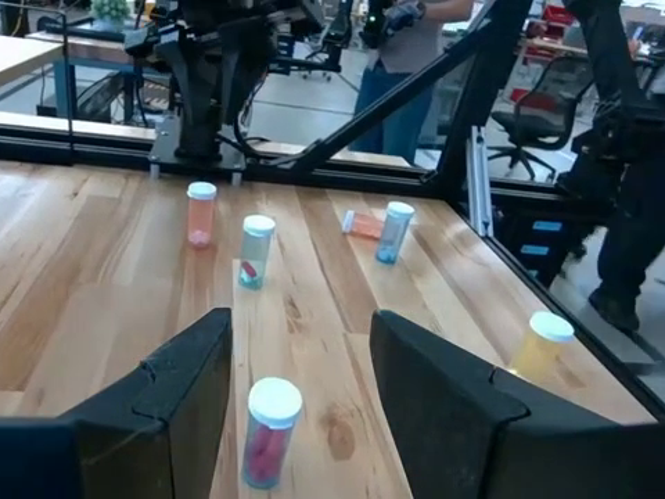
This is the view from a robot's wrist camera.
If this photo were flipped top-to-bottom, would the yellow bottle seen at (543, 344) be to the left or right of the pink bottle seen at (200, 214)?
Right.
After rotating the frame by 180°, which direction from the yellow bottle seen at (543, 344), right or left, would you look to find the pink bottle seen at (200, 214)?
Right.
